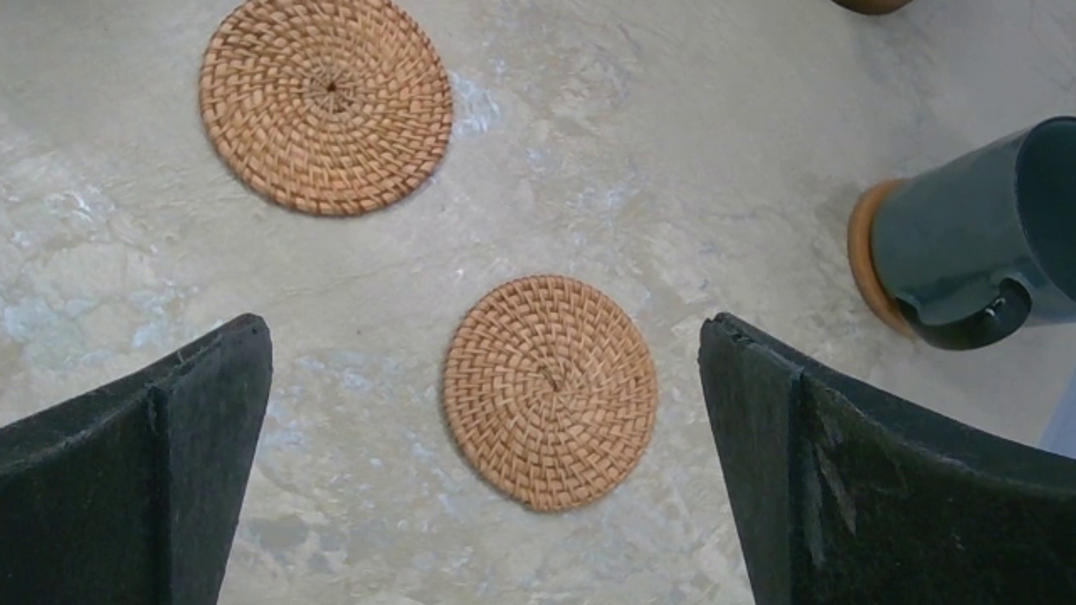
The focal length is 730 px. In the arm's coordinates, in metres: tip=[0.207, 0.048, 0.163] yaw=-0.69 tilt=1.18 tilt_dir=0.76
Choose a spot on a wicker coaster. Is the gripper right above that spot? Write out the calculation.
Wicker coaster: pixel (328, 106)
Spot straight below the gripper: (382, 392)
Error right in the image ≈ -0.028 m
Error up in the image ≈ 0.118 m
Image right, in the arm's axes = (cos(yaw), sin(yaw)) = (cos(-0.69), sin(-0.69)) = (0.771, -0.637)
Image up, in the arm's axes = (-sin(yaw), cos(yaw)) = (0.637, 0.771)
Move = error right · image right + error up · image up = -0.028 · (0.771, -0.637) + 0.118 · (0.637, 0.771) = (0.054, 0.109) m
Target = tip + move = (0.207, 0.048) + (0.054, 0.109) = (0.261, 0.157) m
Length of the move = √(0.054² + 0.109²) = 0.122 m
Lined up (within 0.02 m)? 0.122 ≥ 0.02, so no
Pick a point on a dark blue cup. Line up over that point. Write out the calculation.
Dark blue cup: pixel (1021, 234)
Spot straight below the gripper: (382, 392)
Error right in the image ≈ 0.247 m
Error up in the image ≈ 0.062 m
Image right, in the arm's axes = (cos(yaw), sin(yaw)) = (cos(-0.69), sin(-0.69)) = (0.771, -0.637)
Image up, in the arm's axes = (-sin(yaw), cos(yaw)) = (0.637, 0.771)
Move = error right · image right + error up · image up = 0.247 · (0.771, -0.637) + 0.062 · (0.637, 0.771) = (0.230, -0.110) m
Target = tip + move = (0.207, 0.048) + (0.230, -0.110) = (0.437, -0.062) m
Length of the move = √(0.230² + (-0.110)²) = 0.255 m
Lined up before the move (within 0.02 m)? 0.255 ≥ 0.02, so no
